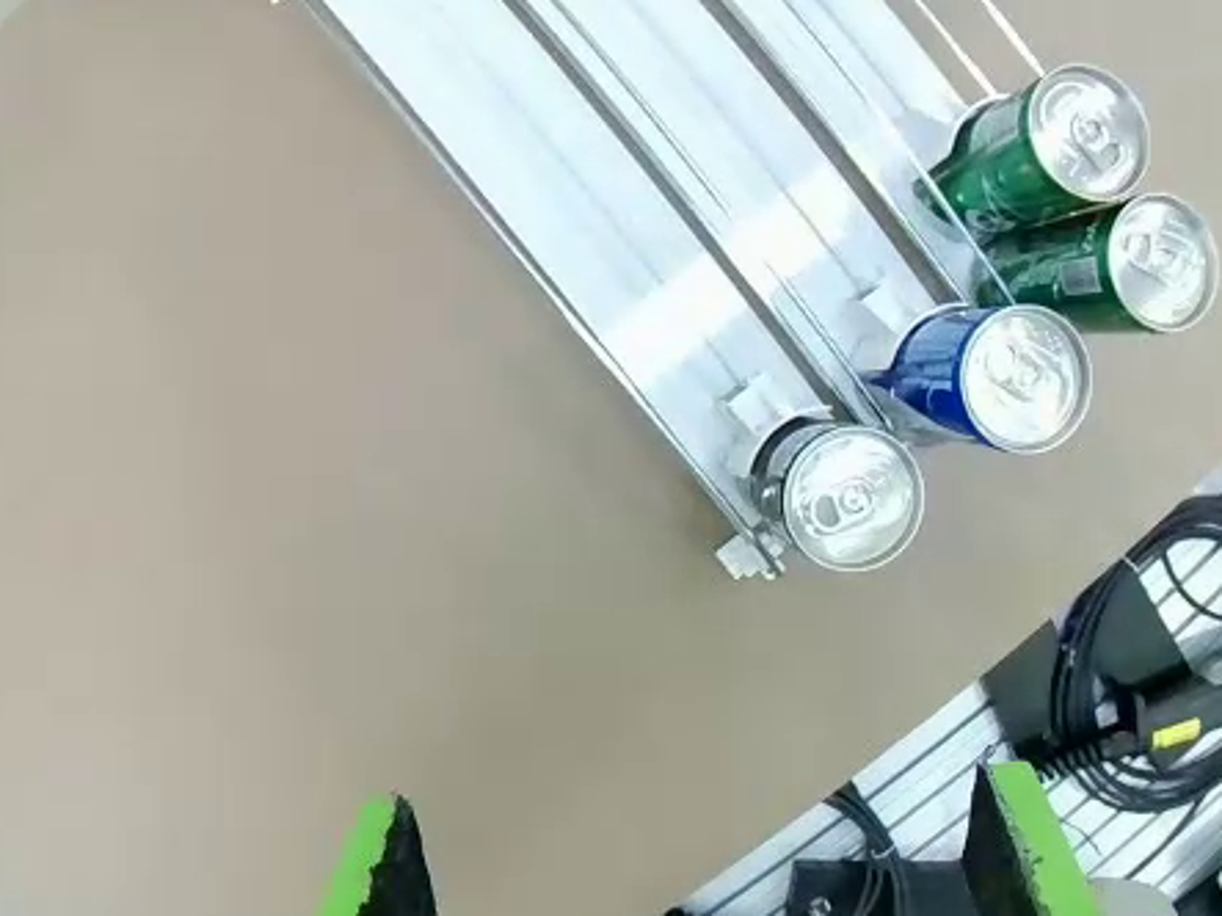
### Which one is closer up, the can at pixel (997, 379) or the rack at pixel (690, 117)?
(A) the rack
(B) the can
(B) the can

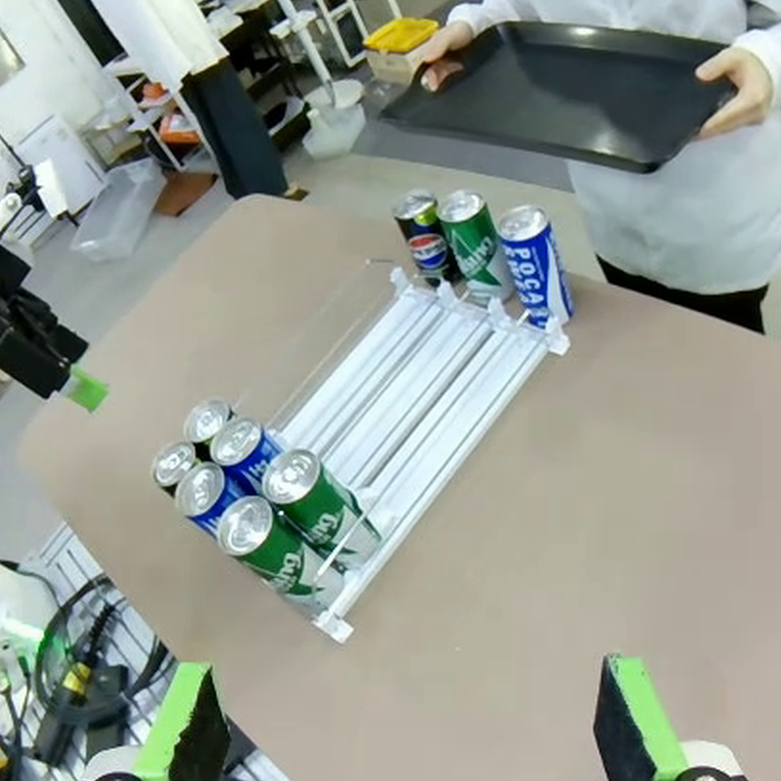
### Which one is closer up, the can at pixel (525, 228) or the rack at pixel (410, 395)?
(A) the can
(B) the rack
(A) the can

